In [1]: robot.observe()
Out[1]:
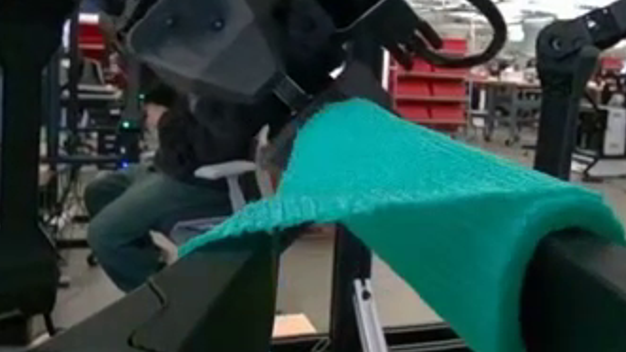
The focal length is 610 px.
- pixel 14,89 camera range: 56 centimetres.
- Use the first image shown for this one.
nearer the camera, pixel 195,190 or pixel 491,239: Pixel 491,239.
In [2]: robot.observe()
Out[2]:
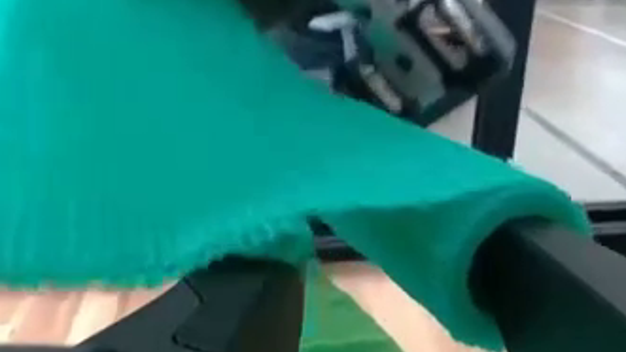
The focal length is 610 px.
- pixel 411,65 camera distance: 18 centimetres.
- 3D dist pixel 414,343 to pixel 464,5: 41 centimetres.
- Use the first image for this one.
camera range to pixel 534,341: 9 centimetres.
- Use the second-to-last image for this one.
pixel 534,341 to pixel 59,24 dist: 57 centimetres.
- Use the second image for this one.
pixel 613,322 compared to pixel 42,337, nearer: Pixel 613,322.
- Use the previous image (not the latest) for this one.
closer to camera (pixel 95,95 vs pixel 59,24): Pixel 59,24.
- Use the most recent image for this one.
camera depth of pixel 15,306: 58 centimetres.
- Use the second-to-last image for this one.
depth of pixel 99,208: 268 centimetres.
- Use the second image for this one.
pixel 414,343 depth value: 54 centimetres.
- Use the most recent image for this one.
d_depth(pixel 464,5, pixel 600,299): 11 centimetres.
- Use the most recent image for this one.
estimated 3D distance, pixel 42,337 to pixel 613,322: 55 centimetres.
